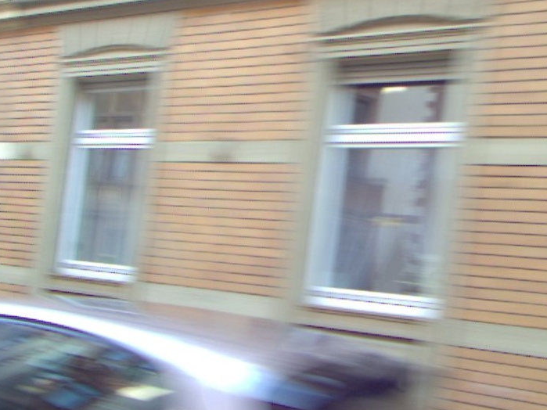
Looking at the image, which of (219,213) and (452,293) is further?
(219,213)

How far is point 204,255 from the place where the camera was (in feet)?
22.5

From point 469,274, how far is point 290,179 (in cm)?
174

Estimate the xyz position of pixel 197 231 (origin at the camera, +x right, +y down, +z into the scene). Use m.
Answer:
(-0.67, 0.24, 6.98)

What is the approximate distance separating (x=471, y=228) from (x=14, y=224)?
16.5 feet

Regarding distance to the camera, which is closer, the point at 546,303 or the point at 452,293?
the point at 546,303

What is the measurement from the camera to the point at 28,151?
8.37m

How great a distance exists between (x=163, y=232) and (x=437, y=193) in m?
2.51

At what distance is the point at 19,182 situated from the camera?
27.7 feet

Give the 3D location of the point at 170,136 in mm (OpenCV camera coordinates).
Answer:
(-943, -586, 7349)

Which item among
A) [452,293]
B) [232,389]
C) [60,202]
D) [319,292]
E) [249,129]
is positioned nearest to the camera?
[232,389]

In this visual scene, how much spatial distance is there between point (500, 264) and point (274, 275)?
1910mm

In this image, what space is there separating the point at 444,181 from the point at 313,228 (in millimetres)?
1132

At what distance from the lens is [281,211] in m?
6.49

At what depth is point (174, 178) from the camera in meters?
7.22

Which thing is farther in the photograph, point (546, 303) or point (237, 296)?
point (237, 296)

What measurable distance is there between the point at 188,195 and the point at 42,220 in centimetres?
190

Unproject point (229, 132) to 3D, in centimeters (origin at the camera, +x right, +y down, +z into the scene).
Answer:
(-37, -59, 697)

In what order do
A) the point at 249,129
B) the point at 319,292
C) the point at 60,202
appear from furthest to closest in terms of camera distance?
the point at 60,202 → the point at 249,129 → the point at 319,292

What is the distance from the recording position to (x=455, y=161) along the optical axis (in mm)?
5739

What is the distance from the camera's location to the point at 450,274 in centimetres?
554

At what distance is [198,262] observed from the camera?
690 centimetres

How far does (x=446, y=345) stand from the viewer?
5441 mm
